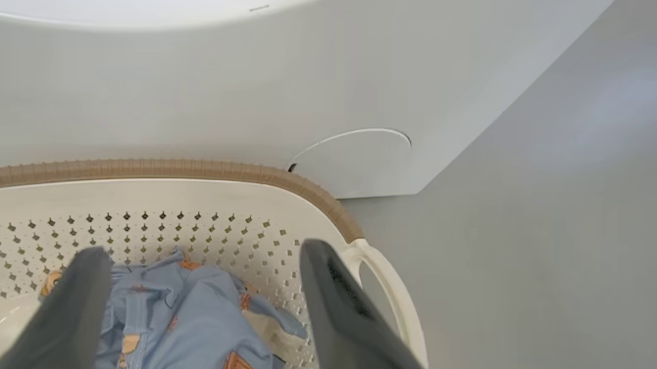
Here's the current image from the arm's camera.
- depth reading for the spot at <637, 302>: 57 cm
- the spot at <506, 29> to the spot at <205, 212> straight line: 23 cm
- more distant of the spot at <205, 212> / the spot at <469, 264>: the spot at <469, 264>
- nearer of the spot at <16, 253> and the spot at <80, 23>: the spot at <80, 23>
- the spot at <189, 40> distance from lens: 25 cm
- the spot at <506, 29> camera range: 33 cm
